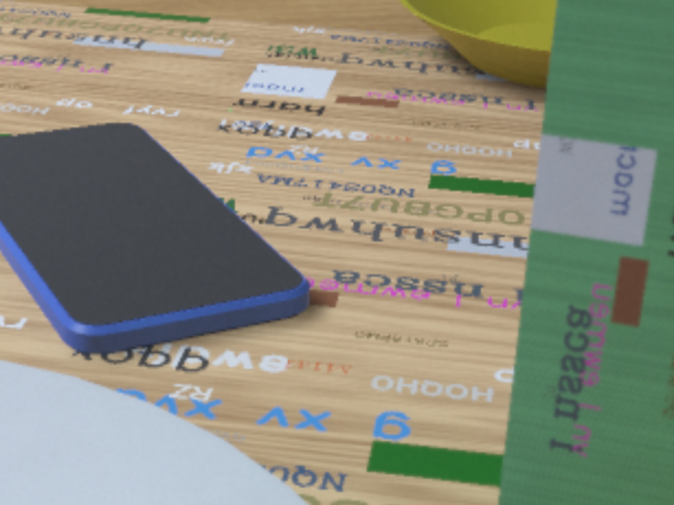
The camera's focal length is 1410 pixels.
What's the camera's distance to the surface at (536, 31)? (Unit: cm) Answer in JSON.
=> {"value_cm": 61.8}
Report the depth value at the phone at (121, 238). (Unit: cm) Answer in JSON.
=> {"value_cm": 39.4}
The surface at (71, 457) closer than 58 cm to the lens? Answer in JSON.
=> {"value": true}
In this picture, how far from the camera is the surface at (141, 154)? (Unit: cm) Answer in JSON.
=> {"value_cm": 45.2}
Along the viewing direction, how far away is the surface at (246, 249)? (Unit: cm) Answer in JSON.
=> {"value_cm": 39.1}
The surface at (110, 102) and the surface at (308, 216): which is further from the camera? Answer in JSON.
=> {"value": "surface at (110, 102)"}
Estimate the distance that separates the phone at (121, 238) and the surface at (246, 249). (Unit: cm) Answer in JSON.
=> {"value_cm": 3.5}
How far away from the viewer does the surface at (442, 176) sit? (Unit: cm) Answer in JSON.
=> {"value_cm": 46.9}
